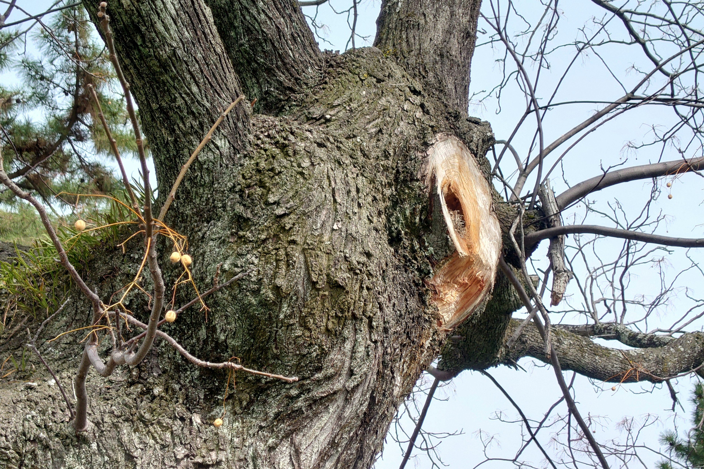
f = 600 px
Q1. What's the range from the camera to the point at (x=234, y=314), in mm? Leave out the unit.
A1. 820

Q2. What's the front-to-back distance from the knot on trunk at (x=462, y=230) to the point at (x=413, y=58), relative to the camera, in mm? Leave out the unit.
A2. 235

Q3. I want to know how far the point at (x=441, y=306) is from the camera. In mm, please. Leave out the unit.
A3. 997

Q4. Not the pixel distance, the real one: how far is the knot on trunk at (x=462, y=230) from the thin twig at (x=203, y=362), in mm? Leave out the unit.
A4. 534

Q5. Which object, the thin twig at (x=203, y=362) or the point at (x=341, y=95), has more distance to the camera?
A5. point at (x=341, y=95)

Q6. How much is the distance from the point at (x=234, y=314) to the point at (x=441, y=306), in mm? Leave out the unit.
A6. 353

